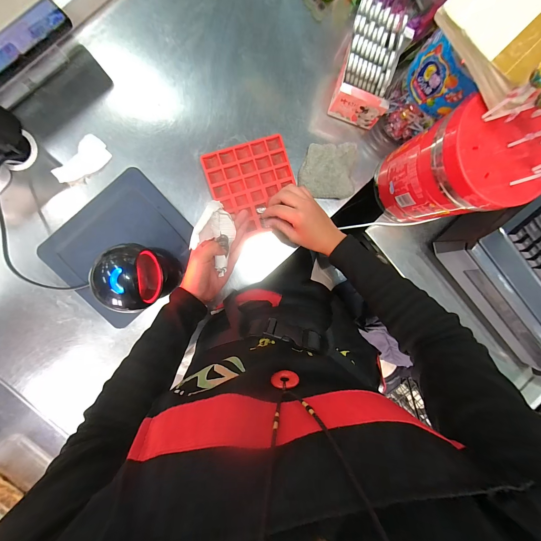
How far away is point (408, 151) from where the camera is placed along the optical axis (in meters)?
0.391

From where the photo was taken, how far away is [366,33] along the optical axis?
372 millimetres

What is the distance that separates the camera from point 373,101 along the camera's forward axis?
410mm

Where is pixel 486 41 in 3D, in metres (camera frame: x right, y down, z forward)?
(0.229, -0.243, 0.264)

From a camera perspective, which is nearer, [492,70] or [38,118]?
[492,70]

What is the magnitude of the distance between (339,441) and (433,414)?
0.183 metres

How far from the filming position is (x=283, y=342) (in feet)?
1.093

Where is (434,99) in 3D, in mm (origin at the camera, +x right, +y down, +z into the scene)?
(244, -255, 370)

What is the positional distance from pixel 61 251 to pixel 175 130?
295 millimetres

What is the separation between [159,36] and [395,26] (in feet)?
1.272

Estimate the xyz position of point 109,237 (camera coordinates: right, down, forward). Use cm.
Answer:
(-29.2, -6.0, 44.9)

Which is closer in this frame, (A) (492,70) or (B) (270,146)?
(A) (492,70)

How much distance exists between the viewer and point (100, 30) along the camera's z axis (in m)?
0.417

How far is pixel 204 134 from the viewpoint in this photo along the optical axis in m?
0.452

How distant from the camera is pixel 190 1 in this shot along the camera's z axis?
0.427 meters

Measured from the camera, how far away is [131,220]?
0.448 m

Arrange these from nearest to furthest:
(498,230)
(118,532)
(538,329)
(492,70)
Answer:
(118,532) < (492,70) < (498,230) < (538,329)

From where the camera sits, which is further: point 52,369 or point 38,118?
point 52,369

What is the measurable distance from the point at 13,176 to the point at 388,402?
0.640 metres

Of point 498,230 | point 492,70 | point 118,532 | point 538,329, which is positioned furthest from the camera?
point 538,329

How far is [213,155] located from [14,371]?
524mm

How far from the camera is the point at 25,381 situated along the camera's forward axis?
17.76 inches

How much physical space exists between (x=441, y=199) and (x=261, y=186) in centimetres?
27.9
